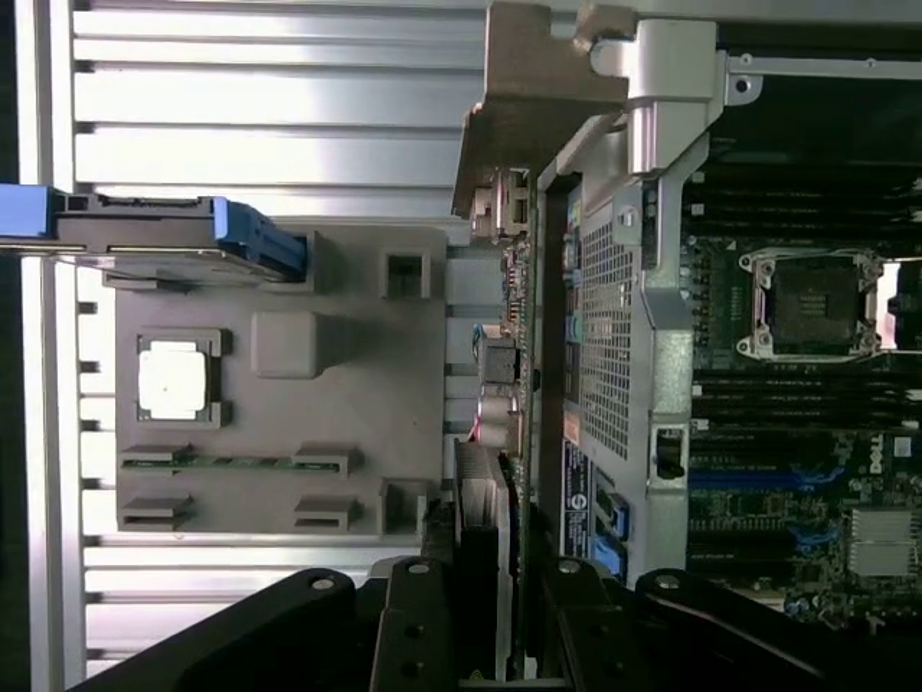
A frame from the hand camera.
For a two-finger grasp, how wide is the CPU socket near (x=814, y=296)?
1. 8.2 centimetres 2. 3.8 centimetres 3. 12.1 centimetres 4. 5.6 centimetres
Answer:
1
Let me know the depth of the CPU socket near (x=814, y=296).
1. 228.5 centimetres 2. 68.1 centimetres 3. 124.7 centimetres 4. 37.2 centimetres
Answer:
4
